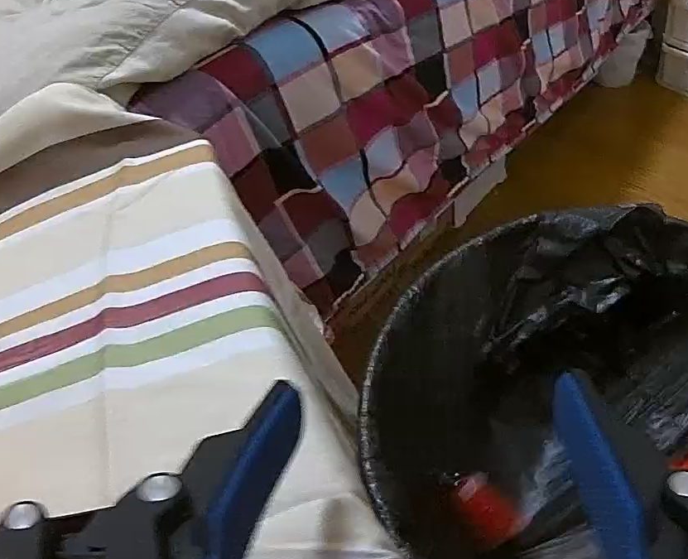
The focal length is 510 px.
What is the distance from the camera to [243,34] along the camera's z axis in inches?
16.96

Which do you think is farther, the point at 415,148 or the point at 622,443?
the point at 415,148

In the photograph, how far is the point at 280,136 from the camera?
48.7 cm

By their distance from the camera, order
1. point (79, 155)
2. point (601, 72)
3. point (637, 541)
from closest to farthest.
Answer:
point (637, 541), point (79, 155), point (601, 72)

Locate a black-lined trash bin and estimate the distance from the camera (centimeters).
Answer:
[370, 416], 22.8 centimeters

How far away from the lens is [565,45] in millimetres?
862

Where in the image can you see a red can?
[483, 511]

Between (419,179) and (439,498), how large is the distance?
0.506m

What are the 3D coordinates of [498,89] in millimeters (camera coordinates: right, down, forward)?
(244, -308, 752)

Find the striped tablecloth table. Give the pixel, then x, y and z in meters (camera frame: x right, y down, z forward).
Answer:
[31,300], at (-0.156, 0.011, 0.217)

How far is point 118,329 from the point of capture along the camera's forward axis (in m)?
0.193

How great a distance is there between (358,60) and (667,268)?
15.20 inches

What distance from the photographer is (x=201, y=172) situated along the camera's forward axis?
263mm

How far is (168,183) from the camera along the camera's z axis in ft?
0.850

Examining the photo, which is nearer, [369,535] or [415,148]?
[369,535]

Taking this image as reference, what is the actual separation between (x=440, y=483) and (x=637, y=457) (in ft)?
0.609

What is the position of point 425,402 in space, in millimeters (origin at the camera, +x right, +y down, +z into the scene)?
(43, 67, 268)

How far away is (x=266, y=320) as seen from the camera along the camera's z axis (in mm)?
187

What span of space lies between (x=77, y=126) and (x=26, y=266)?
4.01 inches

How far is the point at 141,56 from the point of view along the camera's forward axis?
14.53 inches

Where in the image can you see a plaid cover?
(420, 93)
